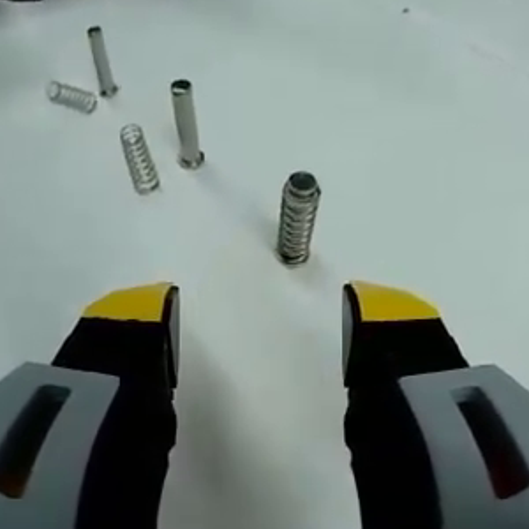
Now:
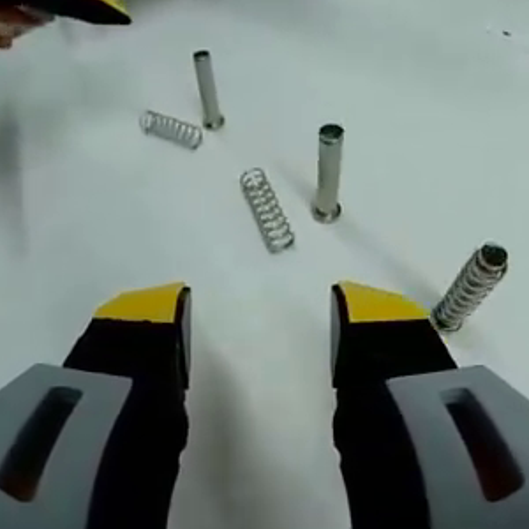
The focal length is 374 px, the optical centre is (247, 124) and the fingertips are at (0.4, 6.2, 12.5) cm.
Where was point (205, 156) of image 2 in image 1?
[98, 119]
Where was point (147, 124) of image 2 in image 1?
[52, 93]
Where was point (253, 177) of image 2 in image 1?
[129, 131]
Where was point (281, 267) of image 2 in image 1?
[148, 206]
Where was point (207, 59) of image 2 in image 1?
[99, 34]
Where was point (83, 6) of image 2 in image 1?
out of view
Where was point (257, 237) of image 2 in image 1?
[130, 183]
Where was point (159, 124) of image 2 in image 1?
[63, 94]
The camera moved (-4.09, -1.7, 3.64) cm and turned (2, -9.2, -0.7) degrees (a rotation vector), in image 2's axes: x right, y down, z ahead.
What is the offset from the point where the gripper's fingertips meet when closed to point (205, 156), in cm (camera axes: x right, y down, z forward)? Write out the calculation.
In image 1: (98, 119)
Lens distortion: too large to triangulate
Estimated depth: about 25.2 cm
Right of the camera = (x - centre x) * depth / focal length = (205 - 247) * 25.2 / 374 = -2.8 cm
Down from the camera = (y - centre y) * depth / focal length = (156 - 124) * 25.2 / 374 = 2.2 cm
From the fingertips = (right, down, depth) - fingertips = (-2.8, 2.2, 25.2) - (0.4, 6.2, 12.5) = (-3.2, -4.0, 12.7) cm
Between the fingers? no
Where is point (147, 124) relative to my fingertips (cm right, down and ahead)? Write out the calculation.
In image 1: (52, 93)
Lens distortion: too large to triangulate
Estimated depth: about 27.6 cm
Right of the camera = (x - centre x) * depth / focal length = (147 - 247) * 27.6 / 374 = -7.4 cm
Down from the camera = (y - centre y) * depth / focal length = (124 - 124) * 27.6 / 374 = 0.0 cm
From the fingertips = (right, down, depth) - fingertips = (-7.4, 0.0, 27.6) - (0.4, 6.2, 12.5) = (-7.8, -6.2, 15.1) cm
Between the fingers? no
